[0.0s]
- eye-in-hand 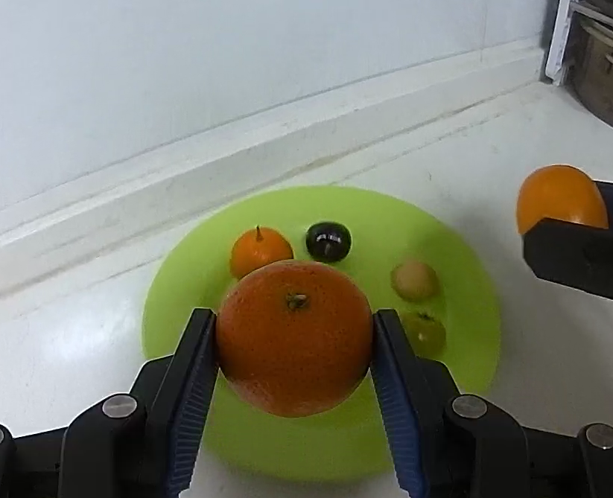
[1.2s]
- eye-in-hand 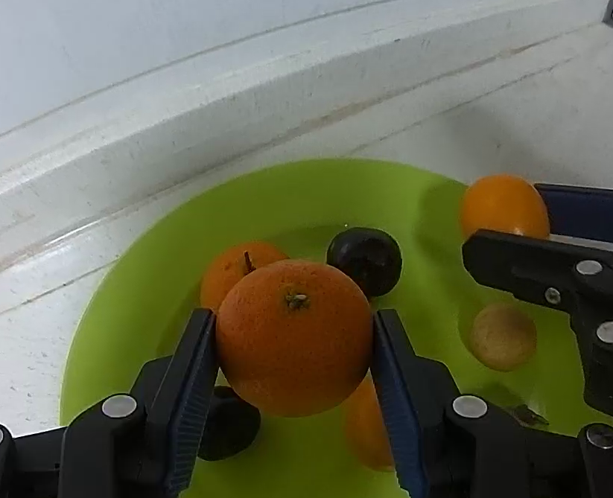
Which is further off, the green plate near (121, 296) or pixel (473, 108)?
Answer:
Pixel (473, 108).
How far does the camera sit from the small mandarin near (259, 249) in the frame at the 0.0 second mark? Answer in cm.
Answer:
28 centimetres.
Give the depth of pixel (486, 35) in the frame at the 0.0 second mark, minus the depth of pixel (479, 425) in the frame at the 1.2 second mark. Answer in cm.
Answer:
37 centimetres.
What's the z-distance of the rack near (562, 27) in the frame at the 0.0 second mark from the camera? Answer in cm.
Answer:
45 centimetres.
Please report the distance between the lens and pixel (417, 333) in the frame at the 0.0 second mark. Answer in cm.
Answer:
25 centimetres.
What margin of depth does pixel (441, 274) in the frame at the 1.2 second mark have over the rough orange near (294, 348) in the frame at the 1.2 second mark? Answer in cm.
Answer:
10 centimetres.
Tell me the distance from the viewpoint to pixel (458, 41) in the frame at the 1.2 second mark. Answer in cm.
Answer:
27 centimetres.
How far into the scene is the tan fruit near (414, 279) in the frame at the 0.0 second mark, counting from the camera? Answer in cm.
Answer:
28 centimetres.
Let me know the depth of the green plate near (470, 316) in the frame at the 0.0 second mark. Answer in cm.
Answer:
27 centimetres.
